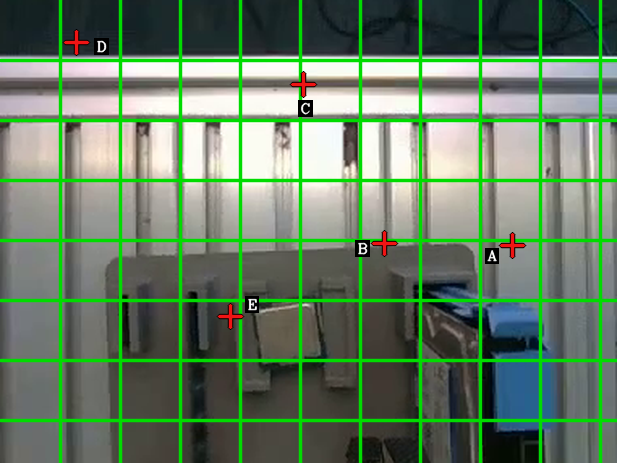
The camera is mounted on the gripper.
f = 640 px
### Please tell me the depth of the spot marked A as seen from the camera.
around 37.3cm

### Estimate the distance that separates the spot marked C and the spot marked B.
around 10.4cm

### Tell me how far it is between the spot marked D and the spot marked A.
around 107.0cm

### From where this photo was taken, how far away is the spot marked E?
around 36.0cm

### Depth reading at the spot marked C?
around 37.6cm

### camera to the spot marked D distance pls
around 121.5cm

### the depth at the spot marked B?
around 37.3cm

